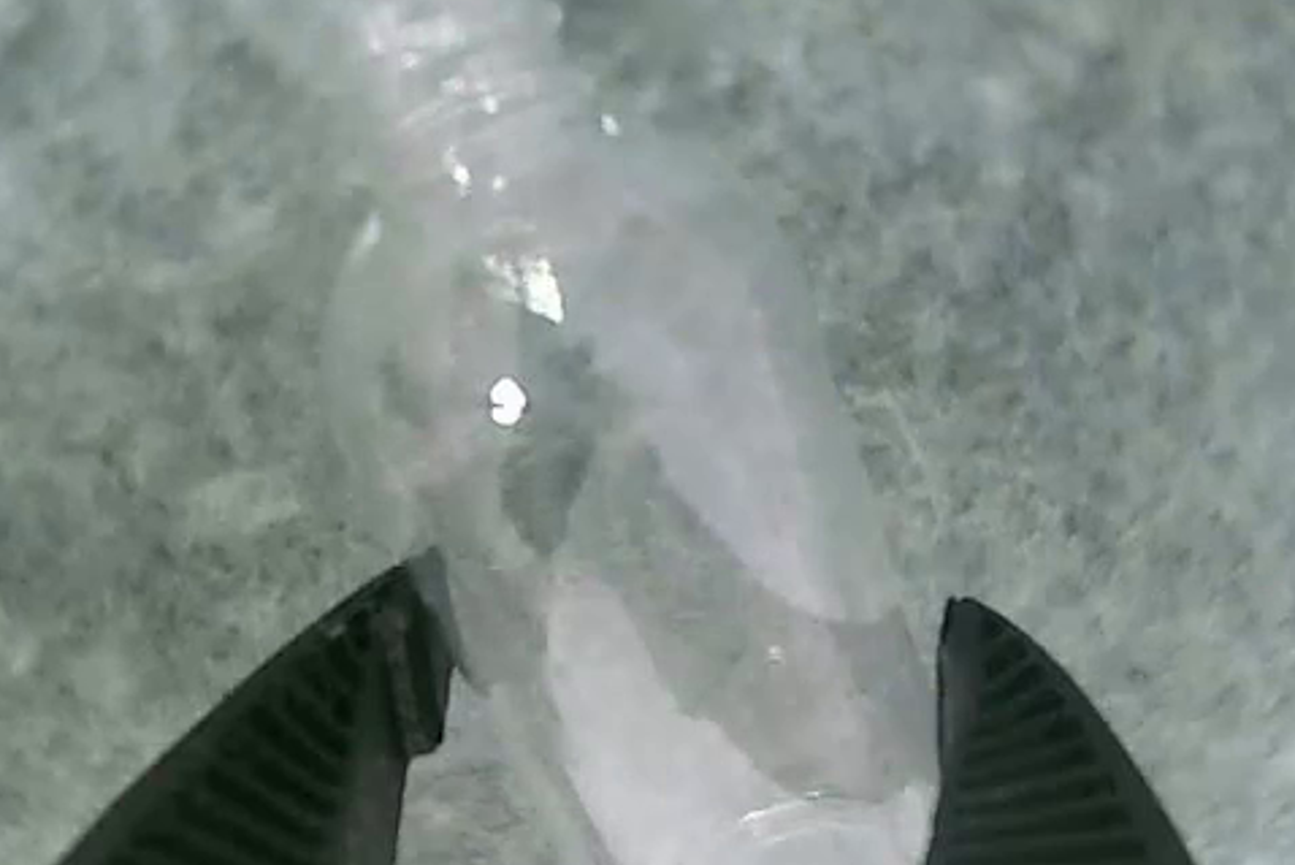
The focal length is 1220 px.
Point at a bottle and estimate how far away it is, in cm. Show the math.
Location: (583, 391)
Edges: (445, 580), (855, 439)
Size in pixels = √((855 − 445)² + (580 − 439)²) = 434 px
True size ≈ 4.9 cm
Distance from the camera = focal length × true size ÷ size in pixels = 1220 × 4.9 ÷ 434 = 13.8 cm
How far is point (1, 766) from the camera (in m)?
0.14
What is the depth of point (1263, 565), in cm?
15.5
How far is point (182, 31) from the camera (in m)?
0.11
